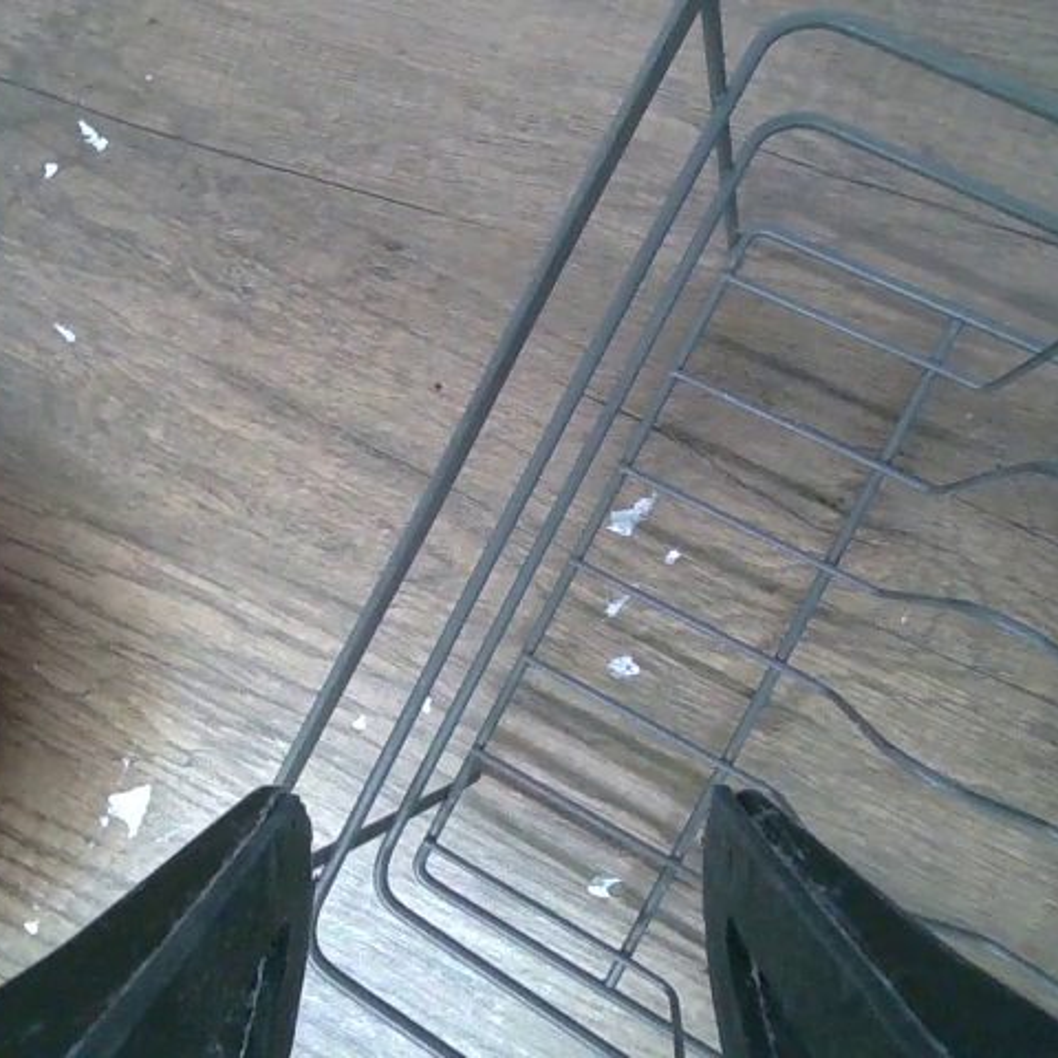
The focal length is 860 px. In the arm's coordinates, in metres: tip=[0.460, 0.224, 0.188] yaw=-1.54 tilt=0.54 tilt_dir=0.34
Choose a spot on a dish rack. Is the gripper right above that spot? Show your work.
Dish rack: at (613, 649)
Going straight down, the gripper lands at: (604, 690)
Offset right in the picture ~ 0.001 m
Offset up in the picture ~ 0.011 m
Picture right, in the arm's axes = (cos(yaw), sin(yaw)) = (cos(-1.54), sin(-1.54)) = (0.031, -1.000)
Picture up, in the arm's axes = (-sin(yaw), cos(yaw)) = (1.000, 0.031)
Move = offset right * picture right + offset up * picture up = 0.001 * (0.031, -1.000) + 0.011 * (1.000, 0.031) = (0.011, -0.001) m
Target = tip + move = (0.460, 0.224) + (0.011, -0.001) = (0.471, 0.223) m
Length of the move = sqrt(0.011**2 + (-0.001)**2) = 0.011 m
Lined up (within 0.02 m)? 0.011 < 0.02, so yes
